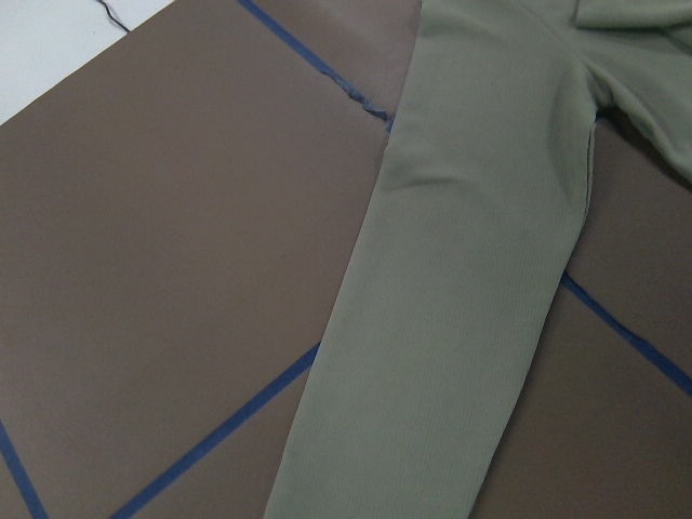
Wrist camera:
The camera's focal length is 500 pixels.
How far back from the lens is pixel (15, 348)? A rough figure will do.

Estimated at 16 in.

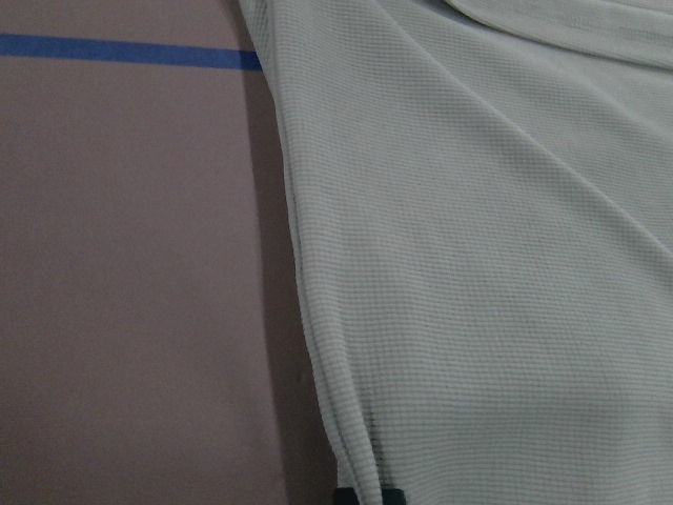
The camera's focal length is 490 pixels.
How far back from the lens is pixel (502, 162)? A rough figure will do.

Estimated at 9 in.

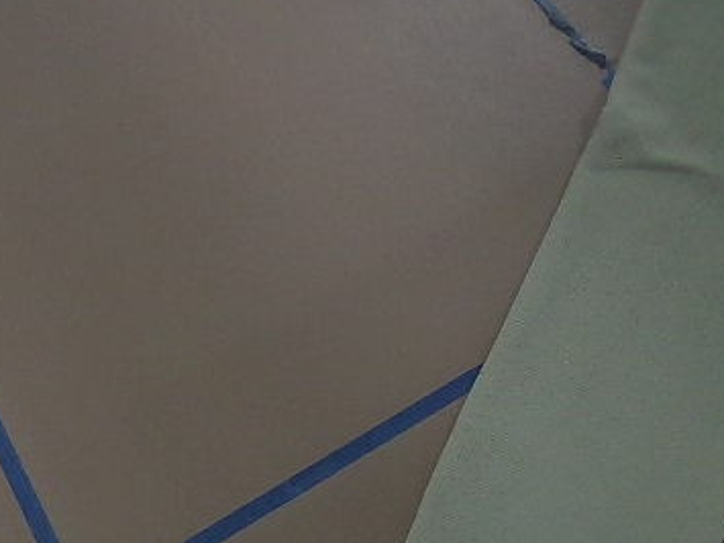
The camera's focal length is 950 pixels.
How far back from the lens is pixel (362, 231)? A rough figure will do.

Estimated at 21 in.

